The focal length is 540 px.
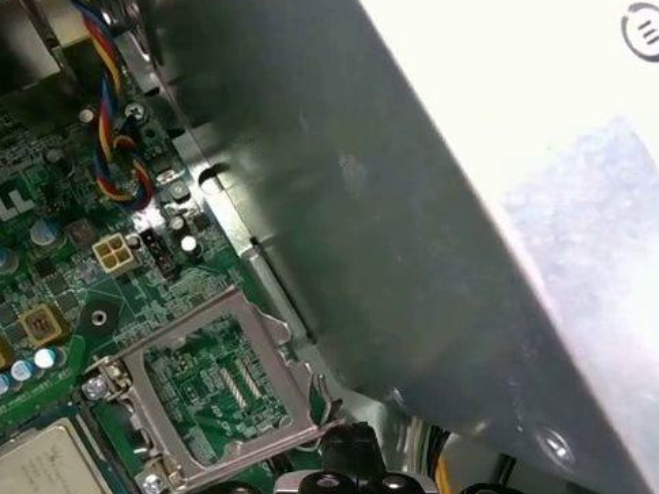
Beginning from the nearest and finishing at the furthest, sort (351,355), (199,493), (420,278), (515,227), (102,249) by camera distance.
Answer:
(515,227) < (420,278) < (199,493) < (351,355) < (102,249)

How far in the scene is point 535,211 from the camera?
51mm

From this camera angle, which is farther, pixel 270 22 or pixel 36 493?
pixel 36 493

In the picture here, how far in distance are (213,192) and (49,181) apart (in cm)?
5.5

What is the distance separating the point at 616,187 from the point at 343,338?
10.2cm

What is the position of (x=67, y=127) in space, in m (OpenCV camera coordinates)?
(-0.089, -0.041, 0.185)

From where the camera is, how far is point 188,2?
0.361 ft

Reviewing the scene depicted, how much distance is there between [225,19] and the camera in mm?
93

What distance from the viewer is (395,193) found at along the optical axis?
67 millimetres

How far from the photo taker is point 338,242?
10.2 cm

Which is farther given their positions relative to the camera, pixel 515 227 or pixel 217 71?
pixel 217 71

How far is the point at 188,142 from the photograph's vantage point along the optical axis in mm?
201

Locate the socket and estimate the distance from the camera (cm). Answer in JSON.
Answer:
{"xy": [40, 486], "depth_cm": 15.9}

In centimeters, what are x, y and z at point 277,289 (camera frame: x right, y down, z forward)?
(-1.9, 1.5, 19.4)

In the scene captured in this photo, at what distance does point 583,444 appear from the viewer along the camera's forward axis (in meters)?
0.06

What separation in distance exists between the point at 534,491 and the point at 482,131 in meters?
0.20

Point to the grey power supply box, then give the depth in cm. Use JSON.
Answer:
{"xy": [464, 185], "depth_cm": 5.2}

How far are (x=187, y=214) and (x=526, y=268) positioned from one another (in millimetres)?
152

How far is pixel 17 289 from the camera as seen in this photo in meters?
0.17
